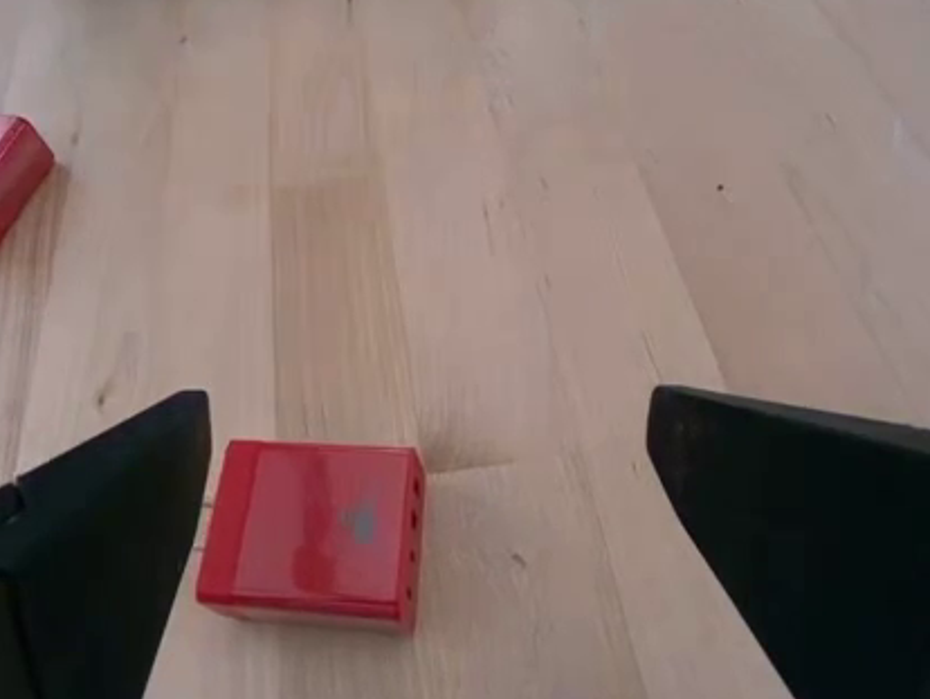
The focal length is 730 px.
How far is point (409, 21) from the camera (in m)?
0.34
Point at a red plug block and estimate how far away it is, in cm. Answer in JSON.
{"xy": [308, 533], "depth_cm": 19.2}
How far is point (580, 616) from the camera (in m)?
0.19
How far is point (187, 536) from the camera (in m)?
0.10
